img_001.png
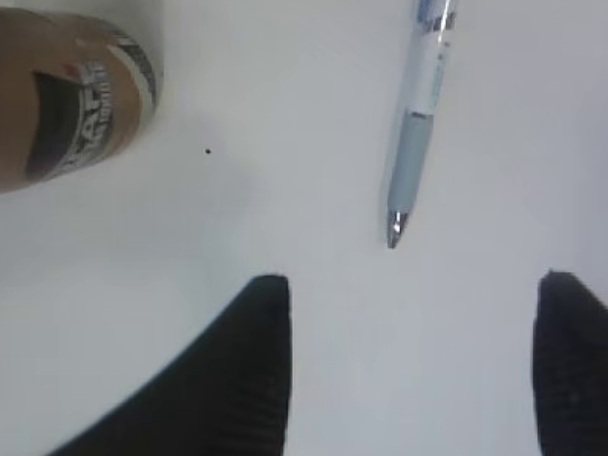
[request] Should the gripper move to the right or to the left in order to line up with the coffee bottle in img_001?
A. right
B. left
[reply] B.
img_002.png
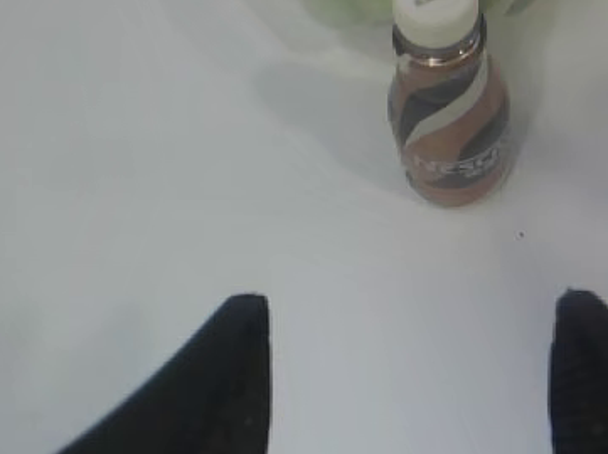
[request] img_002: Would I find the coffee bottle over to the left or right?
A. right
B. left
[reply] A.
